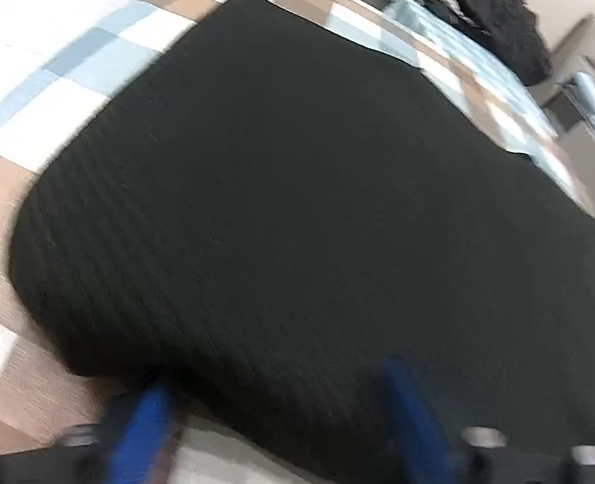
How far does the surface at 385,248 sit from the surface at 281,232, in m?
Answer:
I'd say 0.056m.
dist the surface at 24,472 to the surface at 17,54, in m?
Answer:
My estimate is 1.296m.
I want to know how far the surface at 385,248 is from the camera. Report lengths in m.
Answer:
I'd estimate 0.188m.
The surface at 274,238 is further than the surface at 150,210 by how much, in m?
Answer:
I'd say 0.022m.
